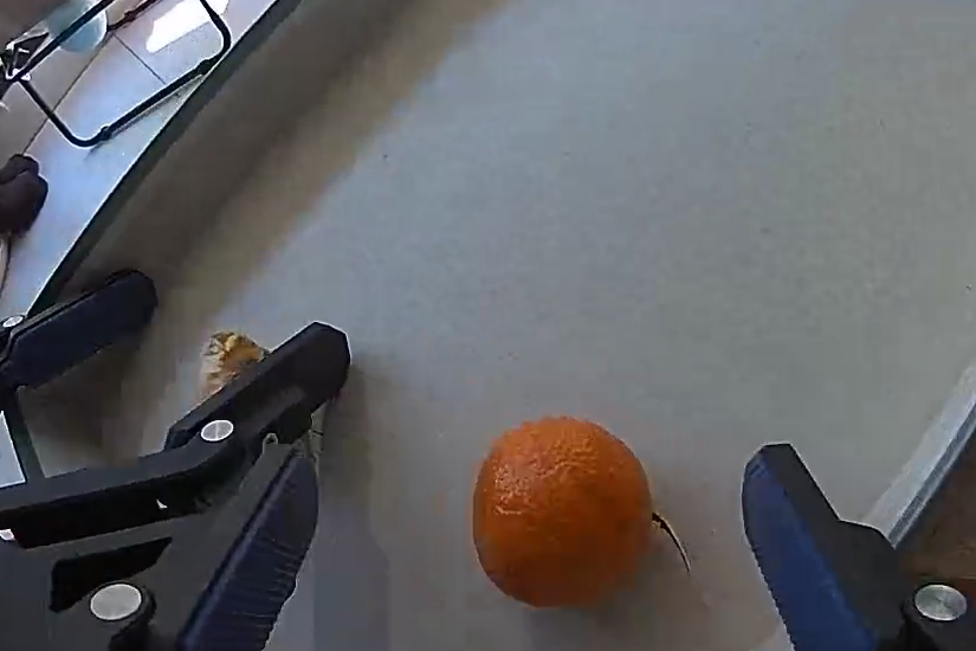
Could you tell me whether the orange at (564,503) would fit into a gap 64mm wide?
Answer: yep
depth of the white tray
Answer: 176mm
How far is the orange at (564,503) from me, looking through this camera?
Answer: 121mm
